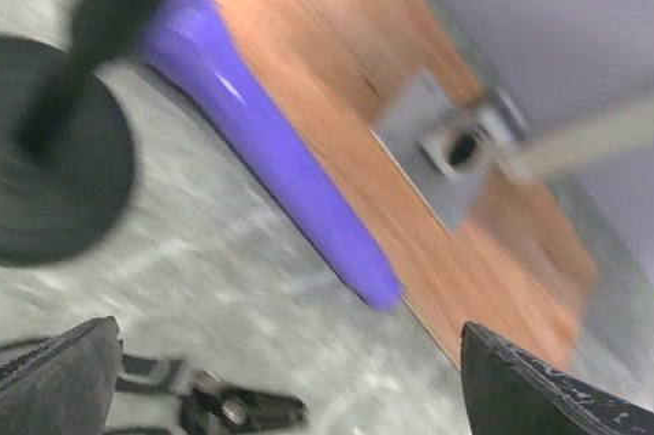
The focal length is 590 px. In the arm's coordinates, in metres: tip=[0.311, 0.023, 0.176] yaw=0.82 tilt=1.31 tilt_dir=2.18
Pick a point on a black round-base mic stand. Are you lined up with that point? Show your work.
Black round-base mic stand: at (8, 132)
Going straight down, the gripper lands at: (68, 395)
Gap right in the picture ≈ -0.050 m
Gap up in the picture ≈ 0.108 m
Picture right, in the arm's axes = (cos(yaw), sin(yaw)) = (cos(0.82), sin(0.82)) = (0.682, 0.731)
Picture up, in the arm's axes = (-sin(yaw), cos(yaw)) = (-0.731, 0.682)
Move = gap right × picture right + gap up × picture up = -0.050 × (0.682, 0.731) + 0.108 × (-0.731, 0.682) = (-0.113, 0.037) m
Goal = tip + move = (0.311, 0.023) + (-0.113, 0.037) = (0.198, 0.060) m
Distance to move = √((-0.113)² + 0.037²) = 0.119 m
Lined up (within 0.02 m)? 0.119 ≥ 0.02, so no
